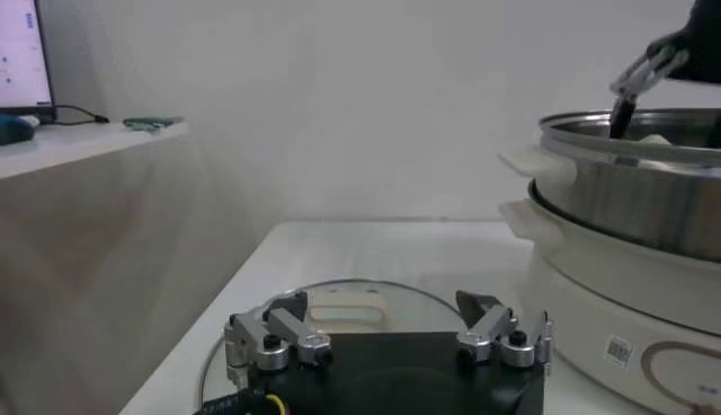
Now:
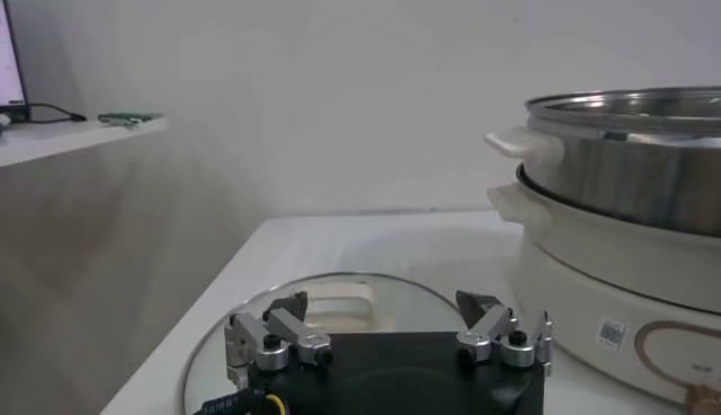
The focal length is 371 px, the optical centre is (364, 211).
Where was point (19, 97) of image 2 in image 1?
[46, 98]
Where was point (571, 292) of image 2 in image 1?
[580, 309]
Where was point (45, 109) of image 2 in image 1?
[71, 111]
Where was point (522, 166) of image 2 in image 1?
[534, 182]
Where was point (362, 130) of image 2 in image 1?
[375, 138]
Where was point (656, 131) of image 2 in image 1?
[666, 159]
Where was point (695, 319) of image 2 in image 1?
[702, 342]
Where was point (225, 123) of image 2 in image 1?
[242, 128]
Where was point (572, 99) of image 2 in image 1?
[586, 117]
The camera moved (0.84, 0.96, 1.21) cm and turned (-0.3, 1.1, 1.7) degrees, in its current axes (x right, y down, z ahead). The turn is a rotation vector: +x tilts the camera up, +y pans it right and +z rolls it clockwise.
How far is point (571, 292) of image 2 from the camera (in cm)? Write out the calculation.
Match in image 1: (580, 309)
Lens distortion: small
With the camera's turn undone = (580, 309) rotated by (0.3, -1.1, -1.7) degrees = (573, 300)
Parallax in y = 300 - 292 = 8 px, too small to triangulate
Estimated depth ≈ 31.4 cm
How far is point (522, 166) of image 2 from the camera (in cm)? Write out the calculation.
Match in image 1: (534, 182)
Lens distortion: small
With the camera's turn undone = (534, 182) rotated by (0.3, -1.1, -1.7) degrees = (525, 175)
Parallax in y = 175 - 166 = 9 px, too small to triangulate
Estimated depth ≈ 39.0 cm
